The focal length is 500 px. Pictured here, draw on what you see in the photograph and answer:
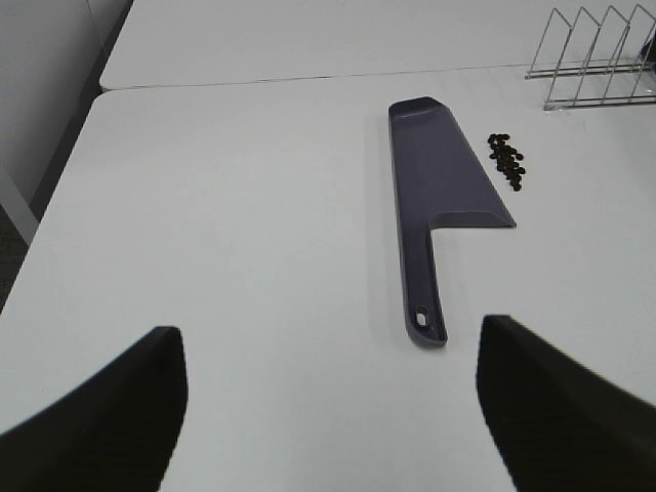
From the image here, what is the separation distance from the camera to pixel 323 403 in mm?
361

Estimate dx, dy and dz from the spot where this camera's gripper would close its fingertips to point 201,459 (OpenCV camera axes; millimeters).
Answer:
(-82, 125, 217)

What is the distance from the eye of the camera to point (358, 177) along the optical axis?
519mm

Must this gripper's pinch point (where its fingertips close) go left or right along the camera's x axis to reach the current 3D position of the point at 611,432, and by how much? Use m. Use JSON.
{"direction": "right", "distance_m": 0.040}

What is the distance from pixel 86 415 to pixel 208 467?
0.288 m

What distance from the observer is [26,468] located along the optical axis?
6.5 cm

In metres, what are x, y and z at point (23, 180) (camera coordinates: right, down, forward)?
(-0.340, -0.048, 0.574)

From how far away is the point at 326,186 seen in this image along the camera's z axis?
0.512 meters

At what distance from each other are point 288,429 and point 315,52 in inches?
19.83

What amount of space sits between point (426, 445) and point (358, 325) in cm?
10.1

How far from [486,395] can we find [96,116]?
23.53 inches

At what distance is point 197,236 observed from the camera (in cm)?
47.1

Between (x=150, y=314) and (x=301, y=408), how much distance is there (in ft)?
0.491

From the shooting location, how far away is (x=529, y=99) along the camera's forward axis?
1.968ft

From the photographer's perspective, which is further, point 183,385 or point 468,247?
point 468,247

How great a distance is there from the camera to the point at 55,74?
0.661 m

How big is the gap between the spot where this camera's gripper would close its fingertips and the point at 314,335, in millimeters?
282

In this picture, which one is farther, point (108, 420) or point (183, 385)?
point (183, 385)

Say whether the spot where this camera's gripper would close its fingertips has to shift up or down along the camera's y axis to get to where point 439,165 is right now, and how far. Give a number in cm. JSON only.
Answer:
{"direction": "up", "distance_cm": 9.1}

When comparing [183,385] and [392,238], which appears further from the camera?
[392,238]

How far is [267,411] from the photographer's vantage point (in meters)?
0.358

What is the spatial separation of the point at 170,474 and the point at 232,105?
0.413 m

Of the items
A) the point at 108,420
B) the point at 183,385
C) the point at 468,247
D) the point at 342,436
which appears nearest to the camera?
the point at 108,420

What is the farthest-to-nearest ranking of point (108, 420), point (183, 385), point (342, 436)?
point (342, 436) > point (183, 385) > point (108, 420)

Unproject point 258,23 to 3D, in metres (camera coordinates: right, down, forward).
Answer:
(-0.099, -0.295, 0.748)

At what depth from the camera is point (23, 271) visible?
1.476ft

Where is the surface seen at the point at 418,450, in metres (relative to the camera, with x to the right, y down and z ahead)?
(0.061, 0.150, 0.337)
